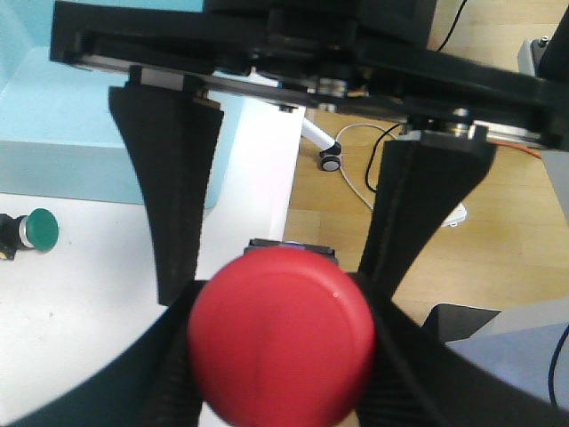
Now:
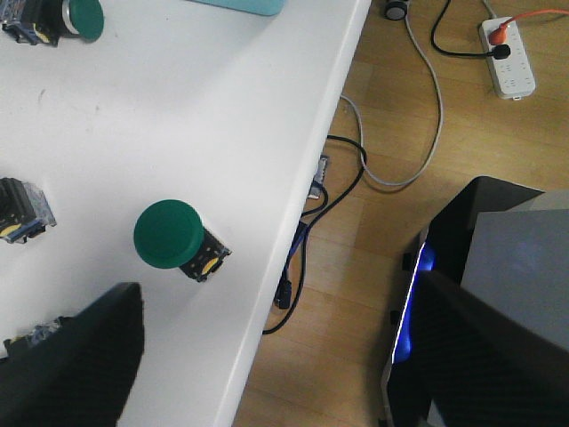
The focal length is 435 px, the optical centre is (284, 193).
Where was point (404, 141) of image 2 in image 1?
hidden
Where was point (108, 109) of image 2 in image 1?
[62, 314]
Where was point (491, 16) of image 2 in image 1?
hidden
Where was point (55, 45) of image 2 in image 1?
[12, 260]
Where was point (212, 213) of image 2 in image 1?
hidden
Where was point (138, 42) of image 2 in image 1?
[90, 246]
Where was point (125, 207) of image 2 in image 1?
hidden
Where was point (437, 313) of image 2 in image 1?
on the gripper
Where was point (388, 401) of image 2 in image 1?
out of view
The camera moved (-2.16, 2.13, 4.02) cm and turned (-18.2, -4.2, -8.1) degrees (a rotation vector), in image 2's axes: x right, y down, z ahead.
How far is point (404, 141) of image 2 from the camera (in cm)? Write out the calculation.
Match in image 1: hidden, so can't triangulate
Depth by eye ≈ 109.7 cm
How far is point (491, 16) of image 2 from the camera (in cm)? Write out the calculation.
Match in image 1: hidden, so can't triangulate
Depth by eye ≈ 115.2 cm
